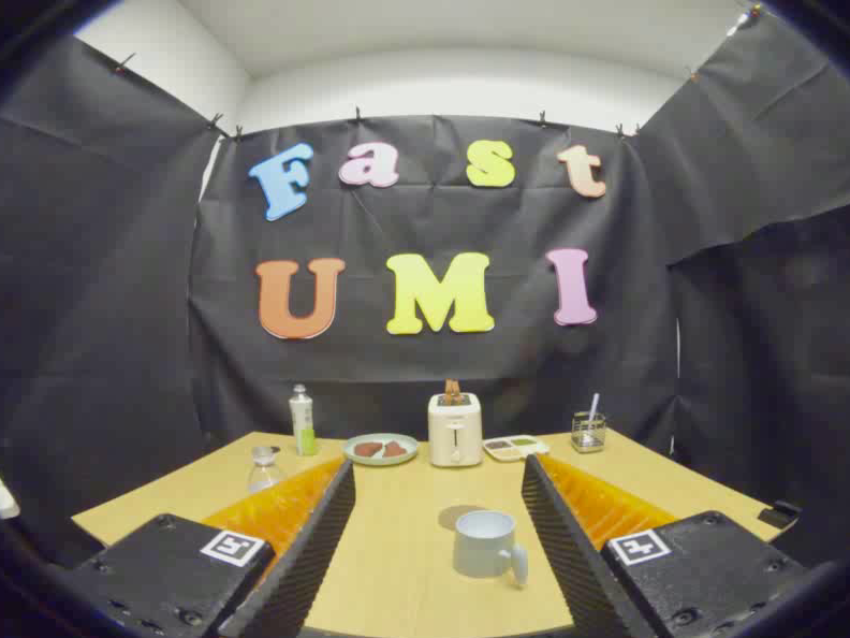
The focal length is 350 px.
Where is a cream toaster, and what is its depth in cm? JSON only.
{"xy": [455, 430], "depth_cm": 75.3}
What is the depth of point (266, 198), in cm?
108.7
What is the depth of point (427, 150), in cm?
114.6
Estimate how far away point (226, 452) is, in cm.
72.0
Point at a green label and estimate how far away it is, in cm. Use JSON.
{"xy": [302, 419], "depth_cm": 80.2}
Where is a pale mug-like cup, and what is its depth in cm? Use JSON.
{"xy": [484, 546], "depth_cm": 32.0}
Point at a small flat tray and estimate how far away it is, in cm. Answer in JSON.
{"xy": [515, 448], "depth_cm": 82.9}
